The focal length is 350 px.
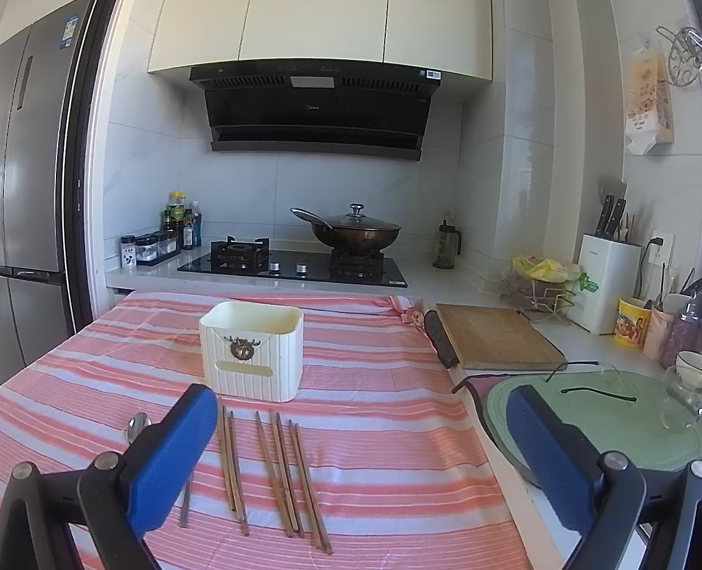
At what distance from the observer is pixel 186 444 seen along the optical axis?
9.1 cm

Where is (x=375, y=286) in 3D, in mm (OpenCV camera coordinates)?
(75, 4, 1062)

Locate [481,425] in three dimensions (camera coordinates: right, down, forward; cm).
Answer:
(17.4, 18.9, 42.1)

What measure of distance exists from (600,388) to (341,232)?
87.3cm

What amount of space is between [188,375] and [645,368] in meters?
0.953

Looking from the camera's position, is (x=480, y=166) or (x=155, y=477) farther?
(x=480, y=166)

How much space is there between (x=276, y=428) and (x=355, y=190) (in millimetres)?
1181

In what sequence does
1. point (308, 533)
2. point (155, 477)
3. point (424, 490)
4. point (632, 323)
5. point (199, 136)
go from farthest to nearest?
point (199, 136)
point (632, 323)
point (424, 490)
point (308, 533)
point (155, 477)

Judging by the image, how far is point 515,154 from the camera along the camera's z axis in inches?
37.56

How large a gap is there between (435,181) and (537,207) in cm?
55.6

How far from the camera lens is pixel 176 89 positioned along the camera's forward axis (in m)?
1.235

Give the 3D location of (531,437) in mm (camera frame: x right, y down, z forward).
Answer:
(55, 48, 91)

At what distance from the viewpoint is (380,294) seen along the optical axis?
99.5cm

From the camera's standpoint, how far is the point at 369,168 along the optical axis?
4.761ft

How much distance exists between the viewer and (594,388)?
0.445m

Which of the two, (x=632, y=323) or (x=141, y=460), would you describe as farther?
(x=632, y=323)

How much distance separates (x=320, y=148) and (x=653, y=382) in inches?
53.63

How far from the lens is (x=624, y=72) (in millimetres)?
669

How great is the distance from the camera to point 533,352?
1.960ft

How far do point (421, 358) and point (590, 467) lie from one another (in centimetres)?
67.3

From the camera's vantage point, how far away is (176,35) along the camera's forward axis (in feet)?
3.101

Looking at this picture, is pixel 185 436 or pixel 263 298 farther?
pixel 263 298

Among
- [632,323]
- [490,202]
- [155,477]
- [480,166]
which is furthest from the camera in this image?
[480,166]
